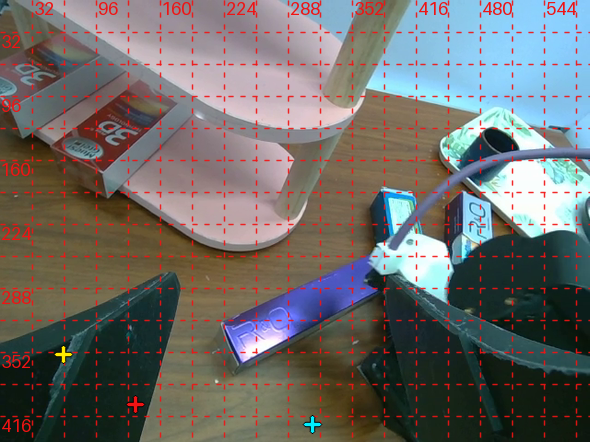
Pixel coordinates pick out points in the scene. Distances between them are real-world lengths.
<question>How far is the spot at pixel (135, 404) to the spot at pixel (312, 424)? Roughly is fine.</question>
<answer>267 millimeters.</answer>
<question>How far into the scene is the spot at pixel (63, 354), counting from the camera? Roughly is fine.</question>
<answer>76 millimeters.</answer>
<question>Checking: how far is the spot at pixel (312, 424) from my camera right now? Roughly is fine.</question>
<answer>334 millimeters.</answer>
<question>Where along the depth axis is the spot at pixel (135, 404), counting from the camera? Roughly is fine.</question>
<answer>110 millimeters.</answer>
